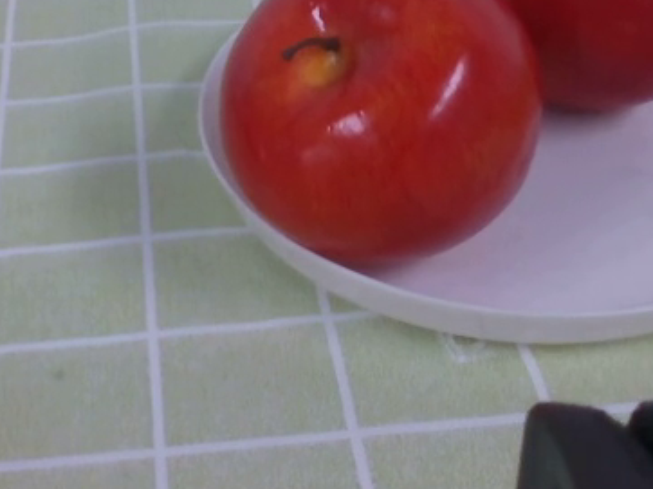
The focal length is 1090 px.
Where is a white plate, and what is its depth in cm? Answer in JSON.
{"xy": [635, 230], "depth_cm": 31.5}
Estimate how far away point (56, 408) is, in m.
0.28
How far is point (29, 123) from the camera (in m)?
0.38
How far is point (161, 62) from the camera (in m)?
0.40
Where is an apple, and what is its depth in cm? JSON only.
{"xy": [383, 100], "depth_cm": 26.3}
